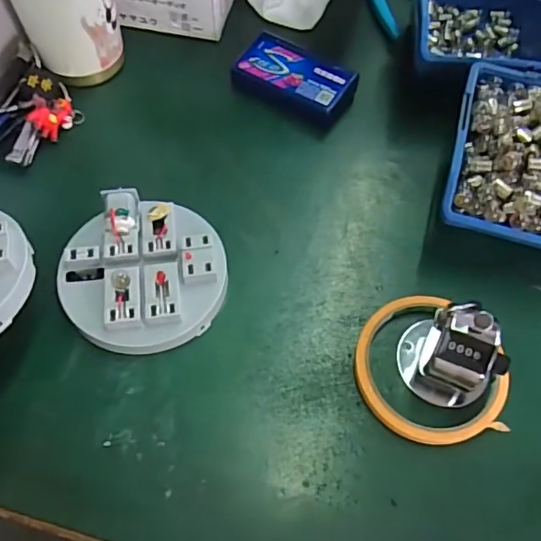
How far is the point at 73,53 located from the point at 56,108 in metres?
0.050

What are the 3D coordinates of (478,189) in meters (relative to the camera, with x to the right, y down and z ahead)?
(0.130, -0.051, 0.329)

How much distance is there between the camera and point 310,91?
40.6cm

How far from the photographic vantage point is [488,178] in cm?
32.9

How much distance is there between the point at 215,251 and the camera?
33.3 cm

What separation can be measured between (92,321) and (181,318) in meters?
0.053

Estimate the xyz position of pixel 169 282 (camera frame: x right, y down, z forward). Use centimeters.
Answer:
(-6.2, 0.7, 32.4)

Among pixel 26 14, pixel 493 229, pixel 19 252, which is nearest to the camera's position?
pixel 19 252

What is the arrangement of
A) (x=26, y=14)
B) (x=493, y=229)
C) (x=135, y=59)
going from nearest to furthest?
(x=493, y=229) → (x=26, y=14) → (x=135, y=59)

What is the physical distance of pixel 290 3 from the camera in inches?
18.04

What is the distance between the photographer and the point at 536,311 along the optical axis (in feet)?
1.132

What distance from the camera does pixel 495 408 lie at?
0.989 feet

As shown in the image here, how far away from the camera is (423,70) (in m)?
0.398

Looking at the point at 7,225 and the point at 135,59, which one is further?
the point at 135,59

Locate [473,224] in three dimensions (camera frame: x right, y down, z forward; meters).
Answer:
(0.126, -0.028, 0.325)

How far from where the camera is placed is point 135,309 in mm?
312

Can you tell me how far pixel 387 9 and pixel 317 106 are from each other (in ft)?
0.485

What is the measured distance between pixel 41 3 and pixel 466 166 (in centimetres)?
31.2

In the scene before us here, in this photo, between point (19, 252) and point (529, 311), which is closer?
point (19, 252)

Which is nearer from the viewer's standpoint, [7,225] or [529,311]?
[7,225]

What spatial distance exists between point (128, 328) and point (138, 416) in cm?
5.1

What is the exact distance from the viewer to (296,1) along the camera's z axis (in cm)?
45.7

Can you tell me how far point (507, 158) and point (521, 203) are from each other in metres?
0.030
